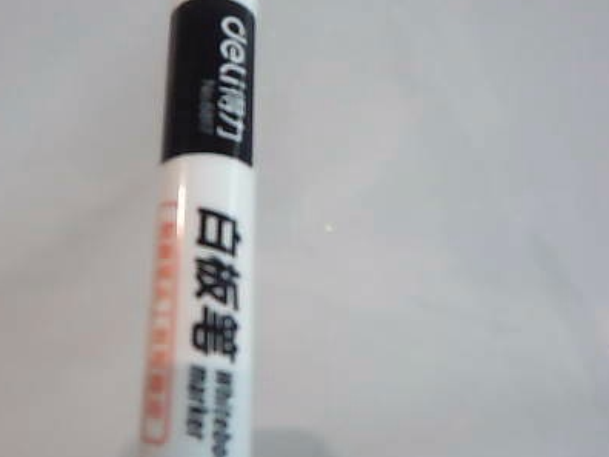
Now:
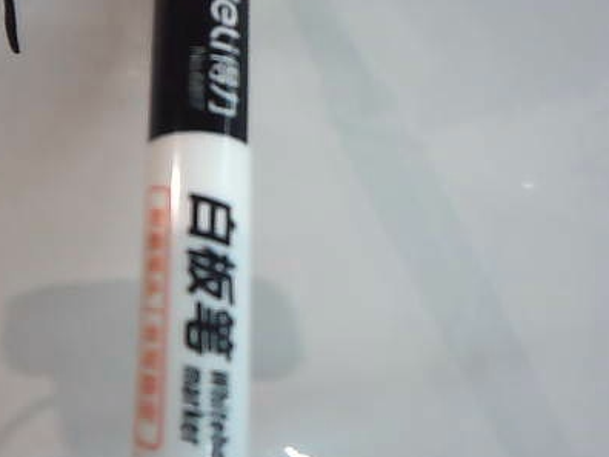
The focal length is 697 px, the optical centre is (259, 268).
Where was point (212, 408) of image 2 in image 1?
moved
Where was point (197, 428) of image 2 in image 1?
moved
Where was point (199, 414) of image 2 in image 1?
moved
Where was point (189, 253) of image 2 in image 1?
moved
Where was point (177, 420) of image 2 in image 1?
moved
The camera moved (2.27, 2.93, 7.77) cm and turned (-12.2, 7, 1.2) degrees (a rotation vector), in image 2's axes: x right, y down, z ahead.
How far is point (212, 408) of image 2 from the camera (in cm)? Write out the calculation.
Same point in image 1: it moved, so can't triangulate
Depth by eye ≈ 9.2 cm
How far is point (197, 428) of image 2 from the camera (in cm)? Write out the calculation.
Same point in image 1: it moved, so can't triangulate
Depth by eye ≈ 9.1 cm
